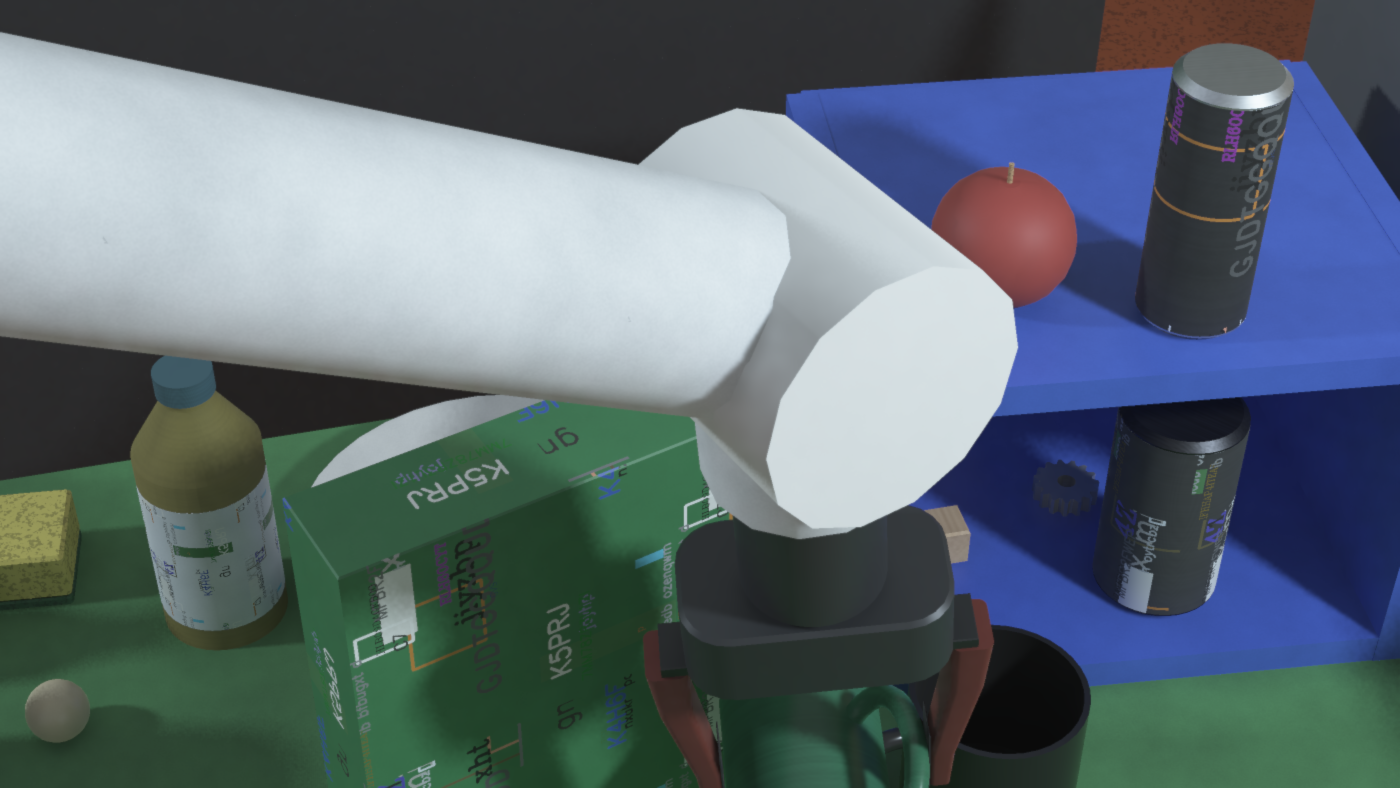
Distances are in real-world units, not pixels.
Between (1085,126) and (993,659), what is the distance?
30.2cm

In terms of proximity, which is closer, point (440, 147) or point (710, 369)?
point (440, 147)

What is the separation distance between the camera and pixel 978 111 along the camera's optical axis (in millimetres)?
1175

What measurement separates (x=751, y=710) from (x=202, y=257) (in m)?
0.458

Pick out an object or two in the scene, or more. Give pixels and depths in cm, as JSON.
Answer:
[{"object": "ball", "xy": [57, 710], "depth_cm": 107.8}, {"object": "gear", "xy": [1065, 488], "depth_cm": 121.0}]

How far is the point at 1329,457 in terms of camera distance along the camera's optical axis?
3.881 feet

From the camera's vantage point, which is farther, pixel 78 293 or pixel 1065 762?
pixel 1065 762

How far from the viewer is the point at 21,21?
1.430 meters

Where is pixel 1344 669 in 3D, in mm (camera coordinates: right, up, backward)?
(341, -146, -1141)

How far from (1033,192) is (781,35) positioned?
615 millimetres

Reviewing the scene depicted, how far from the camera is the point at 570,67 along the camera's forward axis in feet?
5.112

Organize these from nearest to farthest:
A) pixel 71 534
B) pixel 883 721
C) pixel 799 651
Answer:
1. pixel 799 651
2. pixel 883 721
3. pixel 71 534

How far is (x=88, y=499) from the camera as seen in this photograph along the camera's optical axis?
1240 mm

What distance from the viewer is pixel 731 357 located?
2.081 ft

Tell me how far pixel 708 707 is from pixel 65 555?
0.392m

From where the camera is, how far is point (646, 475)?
0.875 meters

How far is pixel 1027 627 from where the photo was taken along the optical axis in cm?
114.0

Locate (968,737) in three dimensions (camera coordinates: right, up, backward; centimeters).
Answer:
(13.6, -17.4, -109.2)
